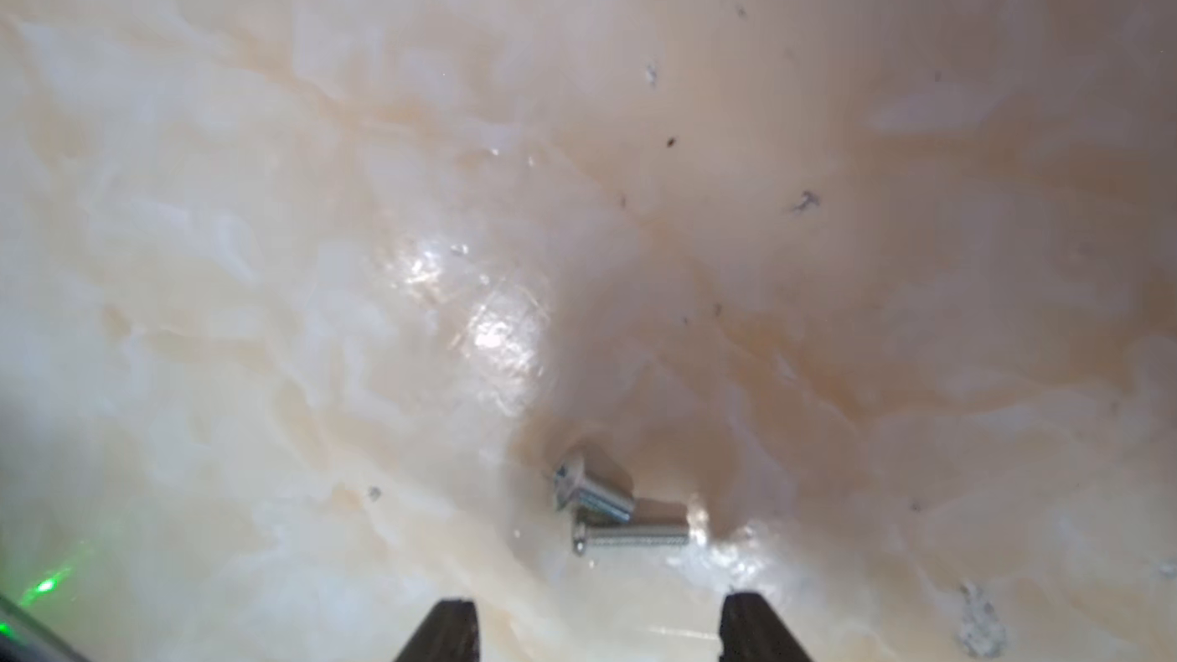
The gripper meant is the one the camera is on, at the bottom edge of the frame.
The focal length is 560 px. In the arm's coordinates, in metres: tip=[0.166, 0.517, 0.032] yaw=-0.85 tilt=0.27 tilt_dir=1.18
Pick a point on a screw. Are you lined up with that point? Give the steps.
Screw: pixel (578, 488)
Spot straight below the gripper: (604, 567)
Gap right in the picture: about -0.005 m
Gap up in the picture: about 0.017 m
Picture right, in the arm's axes = (cos(yaw), sin(yaw)) = (cos(-0.85), sin(-0.85)) = (0.660, -0.751)
Picture up, in the arm's axes = (-sin(yaw), cos(yaw)) = (0.751, 0.660)
Move = gap right * picture right + gap up * picture up = -0.005 * (0.660, -0.751) + 0.017 * (0.751, 0.660) = (0.009, 0.015) m
New position = tip + move = (0.166, 0.517) + (0.009, 0.015) = (0.175, 0.532) m
Length of the move = sqrt(0.009^2 + 0.015^2) = 0.017 m
Lined up (within 0.02 m)? 0.017 < 0.02, so yes
